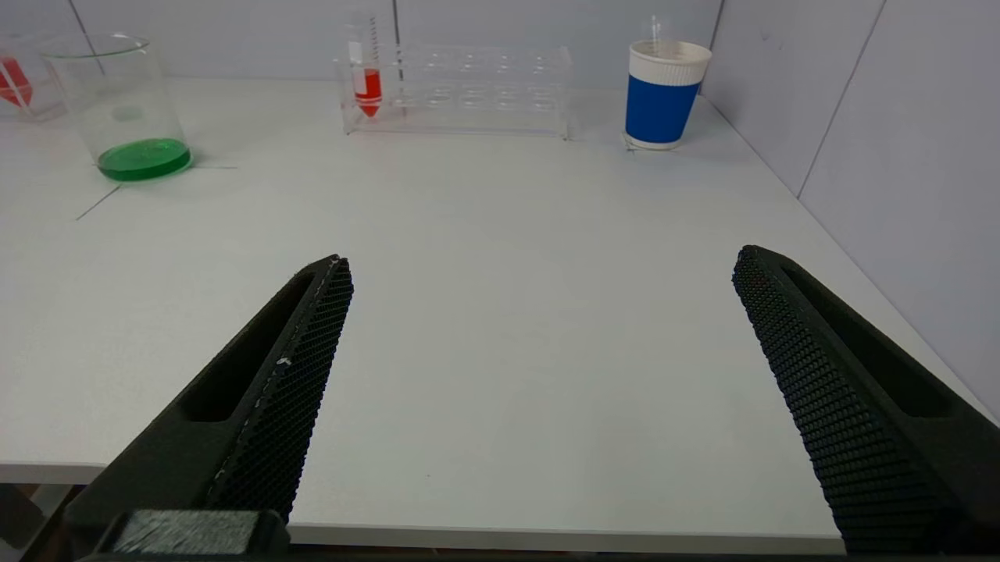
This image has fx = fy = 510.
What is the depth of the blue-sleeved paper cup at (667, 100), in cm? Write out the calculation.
Physical size ≈ 9.0 cm
Opposite edges: (664, 149), (670, 56)
Size in the image = √((670 − 664)² + (149 − 56)²) = 93 px
Depth = focal length × physical size / size in the image = 510 × 9.0 / 93 = 49.4 cm
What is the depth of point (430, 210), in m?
0.418
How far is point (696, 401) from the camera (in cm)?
27.2
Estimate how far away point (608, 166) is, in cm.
49.4
